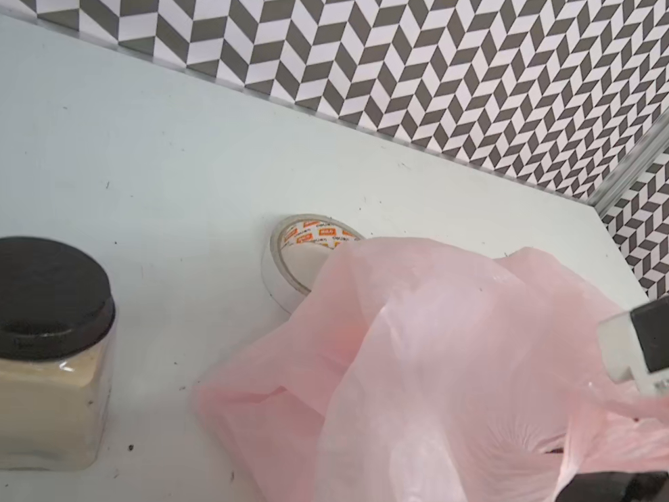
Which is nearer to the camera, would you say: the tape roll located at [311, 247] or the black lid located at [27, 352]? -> black lid
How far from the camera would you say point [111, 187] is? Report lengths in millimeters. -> 393
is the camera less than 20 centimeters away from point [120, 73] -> no
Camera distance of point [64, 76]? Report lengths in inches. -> 17.6
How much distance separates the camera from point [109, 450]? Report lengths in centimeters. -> 27.3
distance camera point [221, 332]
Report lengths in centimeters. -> 34.0
